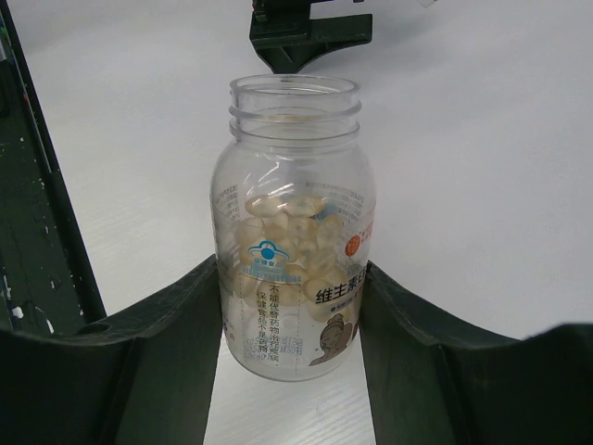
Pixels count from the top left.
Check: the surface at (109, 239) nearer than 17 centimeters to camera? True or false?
False

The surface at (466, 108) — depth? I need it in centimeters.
Roughly 37.5 centimeters from the viewpoint.

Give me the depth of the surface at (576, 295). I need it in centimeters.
Close to 32.7 centimeters.

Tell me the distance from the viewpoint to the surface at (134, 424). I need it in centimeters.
Depth: 7.1 centimeters.

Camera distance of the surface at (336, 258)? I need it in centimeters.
Roughly 10.3 centimeters from the viewpoint.

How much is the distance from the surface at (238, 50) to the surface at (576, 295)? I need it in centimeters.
They're about 41.4 centimeters apart.

